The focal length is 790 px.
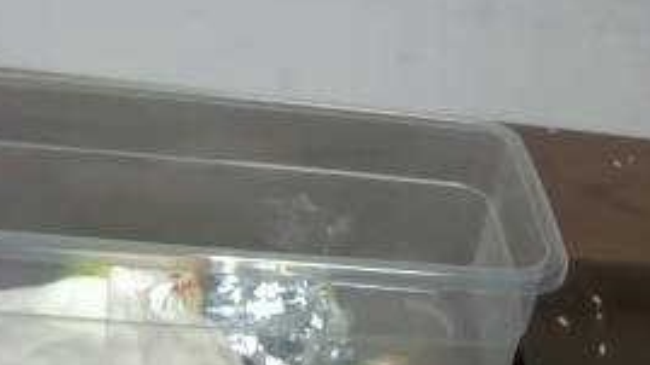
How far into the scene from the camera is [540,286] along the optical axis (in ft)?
0.852

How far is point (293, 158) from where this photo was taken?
14.55 inches

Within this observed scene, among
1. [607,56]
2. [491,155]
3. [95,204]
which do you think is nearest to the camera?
[491,155]

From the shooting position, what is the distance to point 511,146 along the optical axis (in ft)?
1.111

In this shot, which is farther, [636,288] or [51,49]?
[51,49]

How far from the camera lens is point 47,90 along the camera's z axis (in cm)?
36.5

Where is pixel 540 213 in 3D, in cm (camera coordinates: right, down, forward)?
(8.2, 1.2, 29.0)

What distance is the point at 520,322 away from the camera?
0.887ft

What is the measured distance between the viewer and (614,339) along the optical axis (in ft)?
1.240

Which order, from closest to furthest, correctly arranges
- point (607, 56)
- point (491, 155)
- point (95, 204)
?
point (491, 155) → point (95, 204) → point (607, 56)

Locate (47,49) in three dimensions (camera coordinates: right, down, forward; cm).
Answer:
(-20.4, -9.8, 61.7)

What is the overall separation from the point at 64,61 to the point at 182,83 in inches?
3.47

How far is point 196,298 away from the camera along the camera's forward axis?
0.268 meters

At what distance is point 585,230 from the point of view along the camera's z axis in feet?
1.568

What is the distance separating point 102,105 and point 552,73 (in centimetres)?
36.0

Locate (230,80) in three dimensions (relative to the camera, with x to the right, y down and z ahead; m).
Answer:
(-0.070, -0.076, 0.618)

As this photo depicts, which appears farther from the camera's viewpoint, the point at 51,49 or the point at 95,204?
the point at 51,49

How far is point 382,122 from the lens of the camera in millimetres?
359

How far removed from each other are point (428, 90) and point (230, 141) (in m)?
0.275

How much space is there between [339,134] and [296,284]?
11.7cm

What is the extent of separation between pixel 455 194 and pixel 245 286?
0.460ft

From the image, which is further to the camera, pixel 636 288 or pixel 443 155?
pixel 636 288

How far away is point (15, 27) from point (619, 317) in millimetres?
474
